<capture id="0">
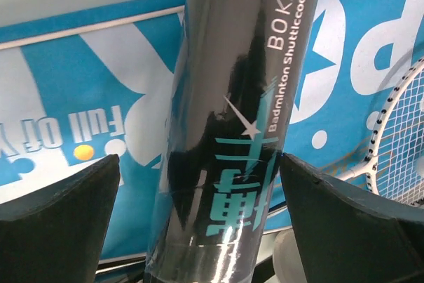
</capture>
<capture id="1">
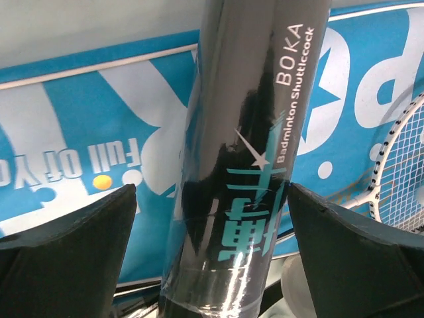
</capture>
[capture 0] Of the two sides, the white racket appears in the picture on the right.
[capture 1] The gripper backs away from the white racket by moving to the left.
